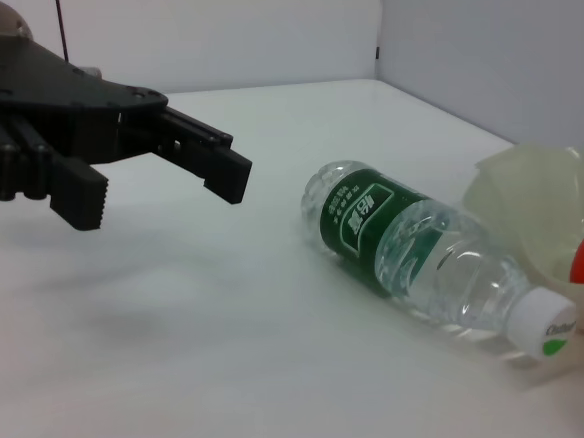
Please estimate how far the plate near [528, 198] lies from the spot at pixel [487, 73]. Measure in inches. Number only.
10
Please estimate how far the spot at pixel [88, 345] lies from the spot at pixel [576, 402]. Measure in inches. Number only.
10
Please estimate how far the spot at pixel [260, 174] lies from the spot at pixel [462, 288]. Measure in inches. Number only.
10
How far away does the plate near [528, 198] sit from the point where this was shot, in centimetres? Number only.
43
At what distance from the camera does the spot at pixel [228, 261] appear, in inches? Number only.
16
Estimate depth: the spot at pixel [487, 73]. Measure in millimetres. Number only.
629
